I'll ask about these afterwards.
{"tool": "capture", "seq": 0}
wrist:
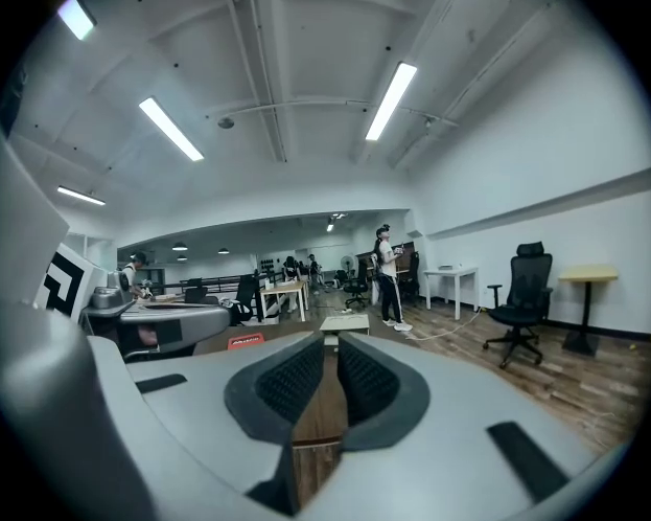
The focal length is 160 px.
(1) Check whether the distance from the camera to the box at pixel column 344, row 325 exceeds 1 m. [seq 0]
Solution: No.
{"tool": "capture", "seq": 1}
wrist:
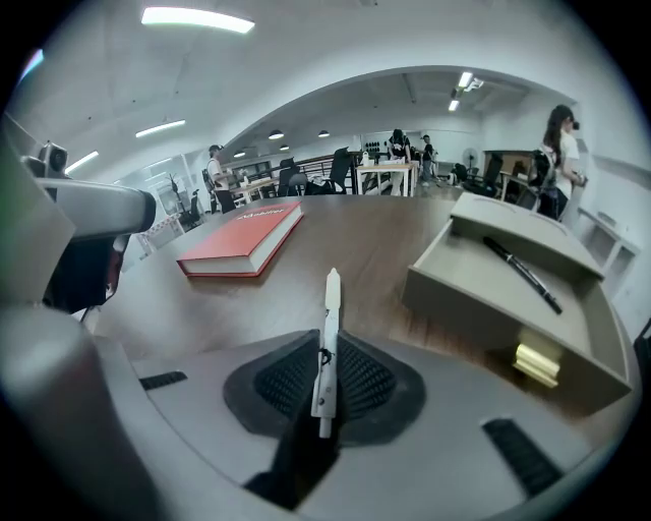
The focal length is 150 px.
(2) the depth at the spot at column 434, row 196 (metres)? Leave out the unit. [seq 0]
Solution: 2.54
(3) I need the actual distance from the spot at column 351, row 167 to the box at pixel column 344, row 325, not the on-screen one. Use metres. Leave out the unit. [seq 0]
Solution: 3.30
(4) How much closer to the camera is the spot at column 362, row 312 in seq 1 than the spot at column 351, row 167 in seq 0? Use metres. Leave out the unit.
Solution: 2.94
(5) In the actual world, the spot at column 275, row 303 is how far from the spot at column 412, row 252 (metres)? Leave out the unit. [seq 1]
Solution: 0.18
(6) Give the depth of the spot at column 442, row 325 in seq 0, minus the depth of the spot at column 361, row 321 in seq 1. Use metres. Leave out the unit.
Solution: 1.84
